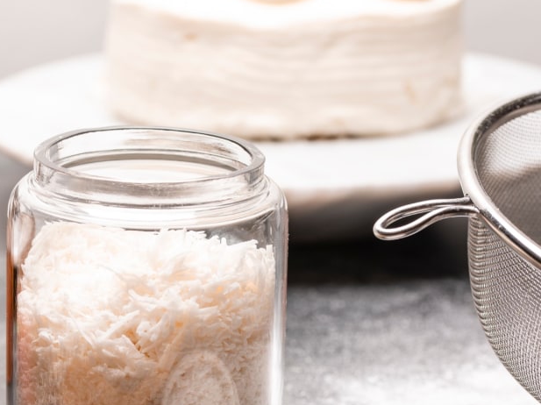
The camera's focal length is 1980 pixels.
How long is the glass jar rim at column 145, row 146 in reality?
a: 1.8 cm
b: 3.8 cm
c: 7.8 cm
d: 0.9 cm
c: 7.8 cm
